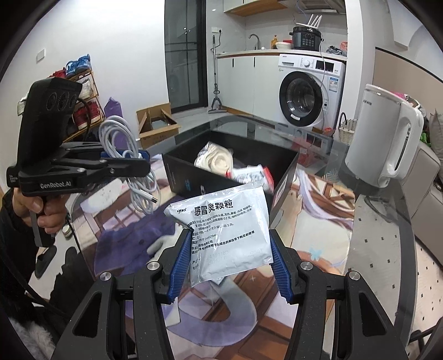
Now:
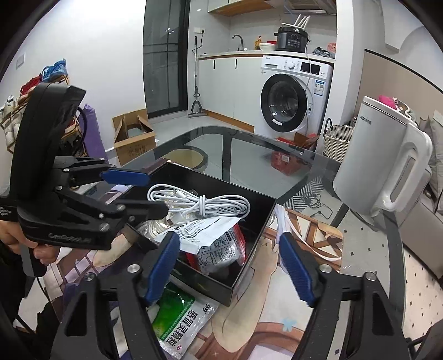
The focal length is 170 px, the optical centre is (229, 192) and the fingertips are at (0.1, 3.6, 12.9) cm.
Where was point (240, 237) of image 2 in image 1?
[269, 175]
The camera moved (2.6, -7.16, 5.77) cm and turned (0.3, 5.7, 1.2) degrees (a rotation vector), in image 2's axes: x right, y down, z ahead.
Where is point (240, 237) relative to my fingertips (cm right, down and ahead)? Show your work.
Same point in image 1: (269, 175)
Lens distortion: small
With the camera's turn undone = (269, 175) rotated by (-0.3, -5.7, -1.2) degrees = (251, 176)
Parallax in y = 176 - 237 = -61 px
Pixels from centre = 176 - 192 = -16 px
Depth = (focal length × move down - pixels from centre × move ahead) / parallax = (170 × (-7.16) - (-16) × 5.77) / (-61) = (-1217.2 - (-92.32)) / (-61) = -1124.88 / (-61) = 18.4 cm
Right of the camera = (x - centre x) × depth / focal length = (240 - 229) × 18.4 / 170 = 1.2 cm
Down from the camera = (y - centre y) × depth / focal length = (237 - 192) × 18.4 / 170 = 4.9 cm
Offset = (right, down, depth) - fingertips = (1.2, 4.9, 18.4) - (0.1, 3.6, 12.9) = (1.1, 1.3, 5.5) cm
Between the fingers? no
